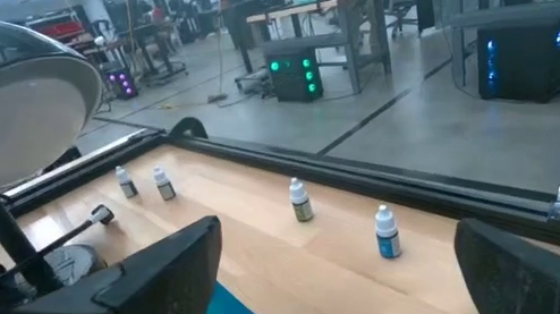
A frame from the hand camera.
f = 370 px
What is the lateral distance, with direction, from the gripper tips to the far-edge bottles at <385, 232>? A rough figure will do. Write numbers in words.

right: two inches

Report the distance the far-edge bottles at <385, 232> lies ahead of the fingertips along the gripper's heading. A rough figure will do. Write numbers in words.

seven inches

